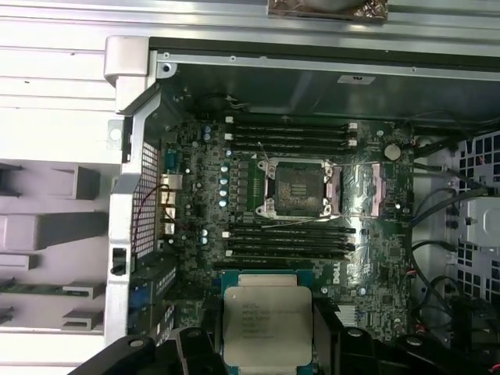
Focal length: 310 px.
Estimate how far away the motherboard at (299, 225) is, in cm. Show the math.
Physical size ≈ 30.1 cm
Edge pixels: (161, 219), (407, 231)
Apparent size = √((407 − 161)² + (231 − 219)²) = 246 px
Distance from the camera = focal length × physical size ÷ apparent size = 310 × 30.1 ÷ 246 = 37.9 cm
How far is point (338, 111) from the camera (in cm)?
36.8
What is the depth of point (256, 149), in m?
0.383
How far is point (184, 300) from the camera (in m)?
0.318
